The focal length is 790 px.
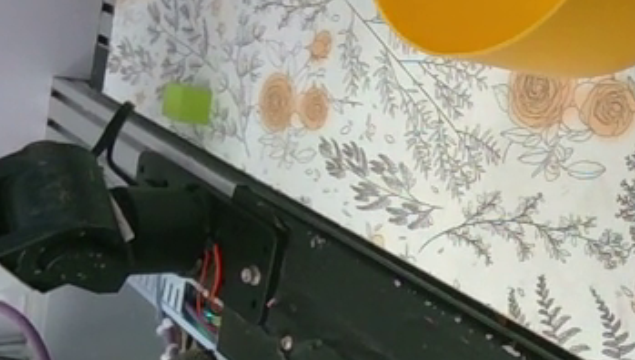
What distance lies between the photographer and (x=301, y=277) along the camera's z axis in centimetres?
51.9

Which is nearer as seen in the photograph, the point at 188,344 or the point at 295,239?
the point at 295,239

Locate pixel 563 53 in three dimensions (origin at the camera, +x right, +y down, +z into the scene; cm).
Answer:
(6.4, -3.3, 20.3)

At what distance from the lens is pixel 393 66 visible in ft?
1.52

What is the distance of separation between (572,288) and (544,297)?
0.02 m

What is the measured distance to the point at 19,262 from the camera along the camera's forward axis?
0.50 m

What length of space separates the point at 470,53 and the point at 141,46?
1.761 feet

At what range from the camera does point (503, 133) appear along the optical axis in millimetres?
398

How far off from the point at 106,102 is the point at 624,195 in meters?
0.54

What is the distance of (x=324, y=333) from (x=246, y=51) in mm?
209

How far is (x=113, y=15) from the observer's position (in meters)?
0.74

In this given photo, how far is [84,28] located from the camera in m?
0.83

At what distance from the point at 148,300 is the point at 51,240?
0.642 ft

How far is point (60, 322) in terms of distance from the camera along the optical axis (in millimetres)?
821

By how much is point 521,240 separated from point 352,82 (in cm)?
16.0

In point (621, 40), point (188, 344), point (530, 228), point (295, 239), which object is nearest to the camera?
point (621, 40)

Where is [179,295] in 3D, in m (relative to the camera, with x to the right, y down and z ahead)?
(-0.106, 0.092, 0.639)

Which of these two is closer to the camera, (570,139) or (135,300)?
(570,139)

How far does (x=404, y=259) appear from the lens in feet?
1.47

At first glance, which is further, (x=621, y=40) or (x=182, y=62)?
(x=182, y=62)

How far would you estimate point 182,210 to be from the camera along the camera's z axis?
57.5cm

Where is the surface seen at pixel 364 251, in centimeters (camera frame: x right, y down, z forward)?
(3.0, 4.5, 48.6)

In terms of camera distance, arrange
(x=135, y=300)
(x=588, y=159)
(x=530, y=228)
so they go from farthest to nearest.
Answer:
(x=135, y=300), (x=530, y=228), (x=588, y=159)
